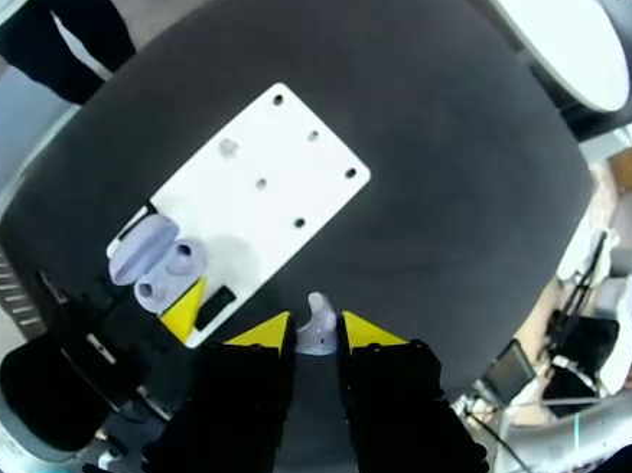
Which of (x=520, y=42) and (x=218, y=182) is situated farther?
(x=520, y=42)

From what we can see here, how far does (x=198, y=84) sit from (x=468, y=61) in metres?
0.383

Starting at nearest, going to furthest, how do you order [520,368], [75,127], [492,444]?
1. [75,127]
2. [492,444]
3. [520,368]

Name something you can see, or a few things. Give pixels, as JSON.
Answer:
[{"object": "earbud", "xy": [313, 328]}]

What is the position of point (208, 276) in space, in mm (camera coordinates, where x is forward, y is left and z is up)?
(324, 119, -45)

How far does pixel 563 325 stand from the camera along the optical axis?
1117 mm

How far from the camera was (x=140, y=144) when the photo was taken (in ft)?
1.046

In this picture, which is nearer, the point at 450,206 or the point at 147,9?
the point at 450,206

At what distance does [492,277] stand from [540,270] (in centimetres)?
10.2

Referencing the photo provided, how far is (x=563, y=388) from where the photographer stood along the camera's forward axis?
98.9cm

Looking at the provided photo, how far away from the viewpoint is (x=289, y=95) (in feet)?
1.085

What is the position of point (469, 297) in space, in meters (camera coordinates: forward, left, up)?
(0.363, -0.201, -0.085)

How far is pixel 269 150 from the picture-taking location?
328mm

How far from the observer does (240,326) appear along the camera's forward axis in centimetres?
33.2

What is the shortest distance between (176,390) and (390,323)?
0.924 ft

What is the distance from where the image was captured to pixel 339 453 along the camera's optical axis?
345 mm

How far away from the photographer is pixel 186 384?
1.069ft

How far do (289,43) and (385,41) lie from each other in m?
0.133
